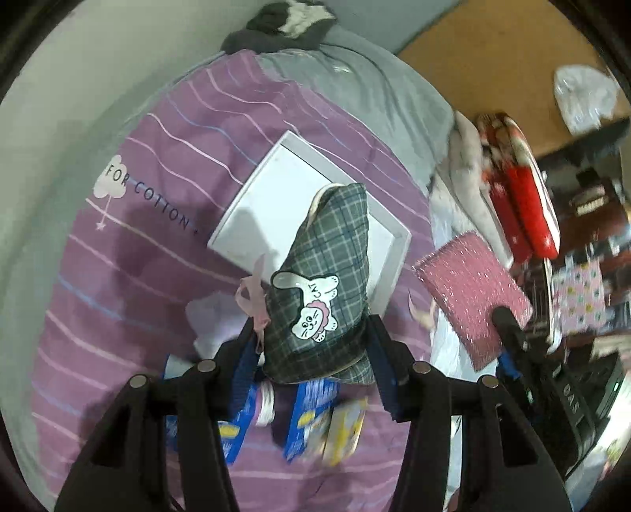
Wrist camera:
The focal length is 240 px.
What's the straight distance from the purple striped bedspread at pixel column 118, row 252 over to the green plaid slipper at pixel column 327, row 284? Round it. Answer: approximately 9in
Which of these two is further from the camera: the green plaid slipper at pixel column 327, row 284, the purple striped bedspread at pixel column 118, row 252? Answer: the purple striped bedspread
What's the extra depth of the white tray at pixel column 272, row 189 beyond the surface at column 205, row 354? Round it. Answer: approximately 4in
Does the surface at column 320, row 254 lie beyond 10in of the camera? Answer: no
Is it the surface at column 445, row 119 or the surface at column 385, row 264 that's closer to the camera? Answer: the surface at column 385, row 264
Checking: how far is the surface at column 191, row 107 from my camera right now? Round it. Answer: approximately 10in
